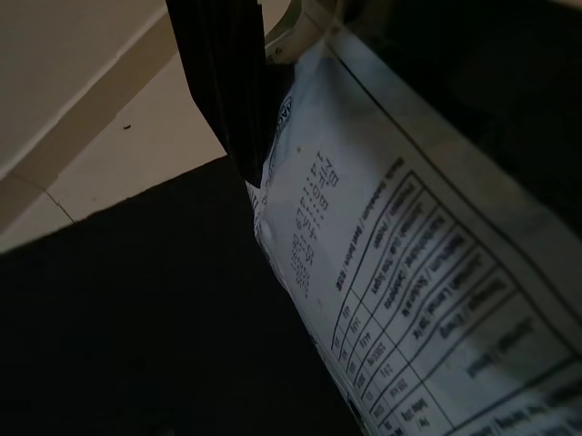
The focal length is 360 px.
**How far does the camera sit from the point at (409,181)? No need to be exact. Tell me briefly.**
The point at (409,181) sits 7 cm from the camera.

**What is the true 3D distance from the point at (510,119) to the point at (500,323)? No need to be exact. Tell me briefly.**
Going straight from the point at (510,119) to the point at (500,323) covers 4 cm.

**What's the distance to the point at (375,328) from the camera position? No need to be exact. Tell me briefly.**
From the viewpoint of this photo, the point at (375,328) is 7 cm away.

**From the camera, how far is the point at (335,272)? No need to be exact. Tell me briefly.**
Along the camera's viewing axis, the point at (335,272) is 8 cm out.

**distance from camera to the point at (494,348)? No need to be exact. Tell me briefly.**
The point at (494,348) lies at roughly 7 cm from the camera.

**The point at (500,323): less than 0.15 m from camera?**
yes

